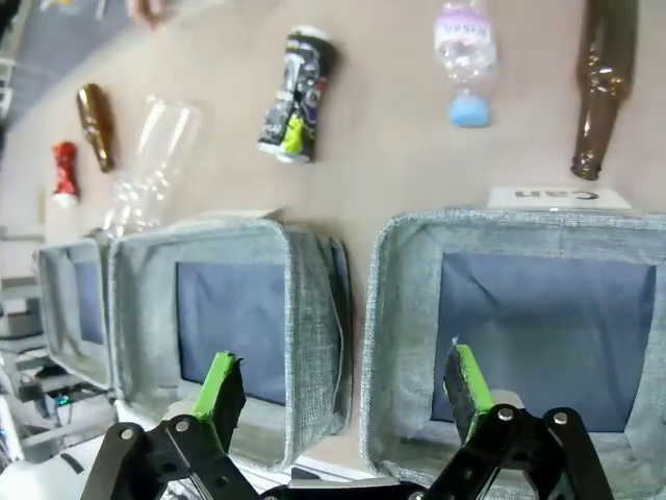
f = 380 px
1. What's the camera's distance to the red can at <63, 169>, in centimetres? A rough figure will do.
Estimated at 59 centimetres.
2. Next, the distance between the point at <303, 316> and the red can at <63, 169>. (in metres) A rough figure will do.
0.62 metres or so.
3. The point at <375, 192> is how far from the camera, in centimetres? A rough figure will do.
It's about 36 centimetres away.
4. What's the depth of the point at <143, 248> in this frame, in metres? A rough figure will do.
The point at <143, 248> sits about 0.45 metres away.
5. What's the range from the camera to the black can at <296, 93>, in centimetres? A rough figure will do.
Depth: 34 centimetres.
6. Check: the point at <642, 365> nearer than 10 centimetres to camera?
no
